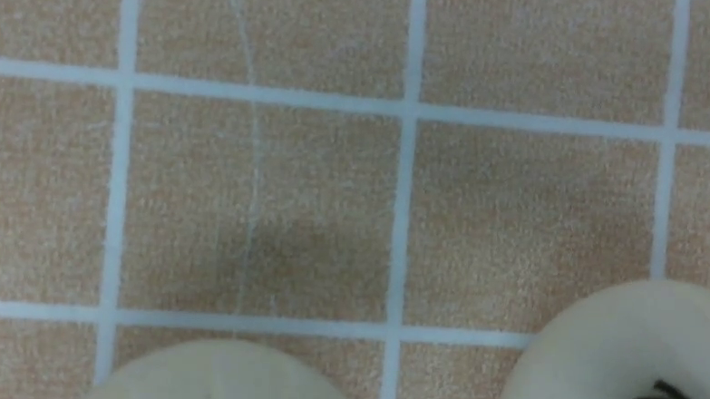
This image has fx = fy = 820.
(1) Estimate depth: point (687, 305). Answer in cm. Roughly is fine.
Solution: approximately 13 cm
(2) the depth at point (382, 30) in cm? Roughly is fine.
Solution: approximately 14 cm
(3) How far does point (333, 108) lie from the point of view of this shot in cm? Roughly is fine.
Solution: approximately 14 cm
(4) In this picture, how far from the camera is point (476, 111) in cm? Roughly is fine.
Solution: approximately 15 cm
